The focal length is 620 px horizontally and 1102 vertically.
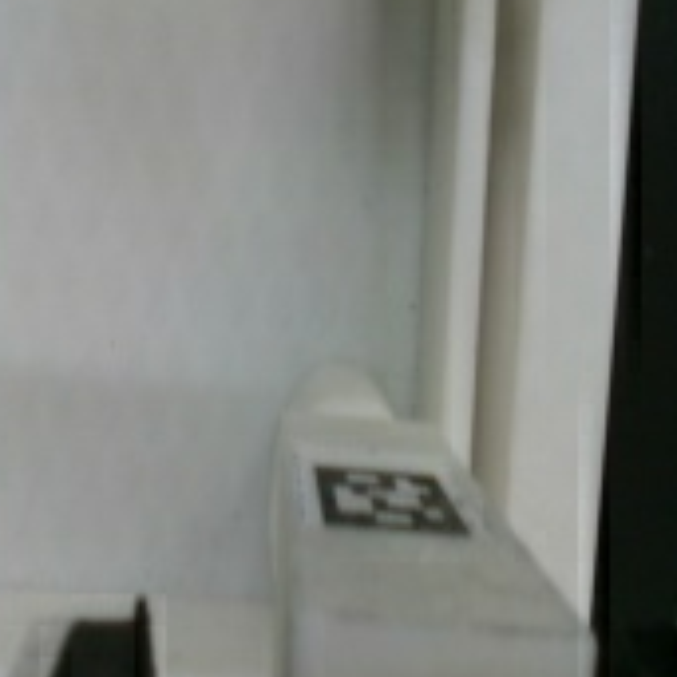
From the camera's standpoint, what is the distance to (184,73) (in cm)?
14.7

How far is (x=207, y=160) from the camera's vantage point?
149 mm

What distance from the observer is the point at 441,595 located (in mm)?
74

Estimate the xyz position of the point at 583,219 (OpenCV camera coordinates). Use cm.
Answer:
(5.0, -1.4, 12.9)

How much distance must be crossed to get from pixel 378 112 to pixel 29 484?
0.098m

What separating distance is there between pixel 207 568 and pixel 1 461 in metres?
0.051

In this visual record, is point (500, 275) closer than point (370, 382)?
Yes

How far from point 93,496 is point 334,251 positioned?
0.224 ft

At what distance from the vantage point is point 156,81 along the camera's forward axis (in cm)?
14.6

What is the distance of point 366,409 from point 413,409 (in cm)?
1.8

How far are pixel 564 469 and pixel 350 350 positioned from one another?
53mm

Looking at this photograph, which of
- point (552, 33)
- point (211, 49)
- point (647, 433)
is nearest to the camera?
point (552, 33)

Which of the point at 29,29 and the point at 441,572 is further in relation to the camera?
the point at 29,29

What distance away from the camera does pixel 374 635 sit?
0.067 metres

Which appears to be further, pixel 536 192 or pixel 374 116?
pixel 374 116

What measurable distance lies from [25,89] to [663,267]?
0.159 meters

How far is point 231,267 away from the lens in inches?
6.00

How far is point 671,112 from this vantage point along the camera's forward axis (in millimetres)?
162

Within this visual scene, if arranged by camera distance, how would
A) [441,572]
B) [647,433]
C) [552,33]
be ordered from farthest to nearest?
[647,433] → [552,33] → [441,572]

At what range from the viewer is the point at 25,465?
0.150 m

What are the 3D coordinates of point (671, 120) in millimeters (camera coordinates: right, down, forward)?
(85, -31, 162)

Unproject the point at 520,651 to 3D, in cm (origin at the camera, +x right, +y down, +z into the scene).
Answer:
(2.0, 1.9, 6.9)

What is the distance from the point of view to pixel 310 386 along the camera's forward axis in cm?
15.4
